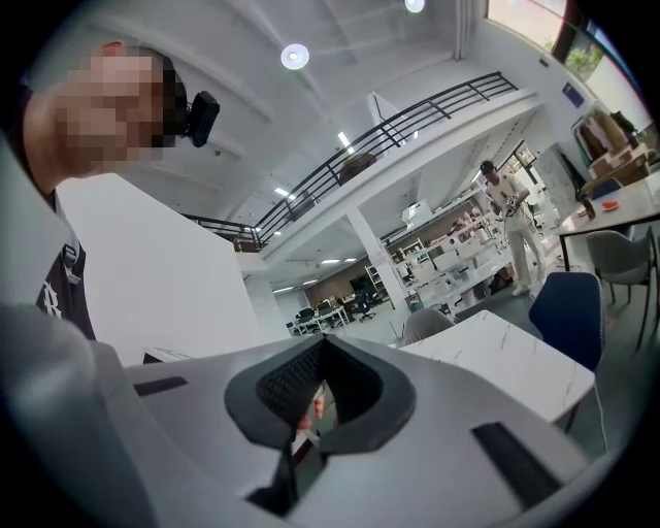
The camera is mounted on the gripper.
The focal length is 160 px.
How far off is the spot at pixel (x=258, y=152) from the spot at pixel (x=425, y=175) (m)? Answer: About 4.261 m
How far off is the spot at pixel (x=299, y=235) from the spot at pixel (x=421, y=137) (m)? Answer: About 2.855 m
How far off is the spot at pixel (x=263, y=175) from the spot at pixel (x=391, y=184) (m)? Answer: About 3.884 m
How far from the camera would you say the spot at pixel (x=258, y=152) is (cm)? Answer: About 362.1 cm
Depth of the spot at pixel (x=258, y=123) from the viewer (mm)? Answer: About 2947 mm
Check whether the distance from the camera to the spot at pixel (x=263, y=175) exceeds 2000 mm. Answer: Yes
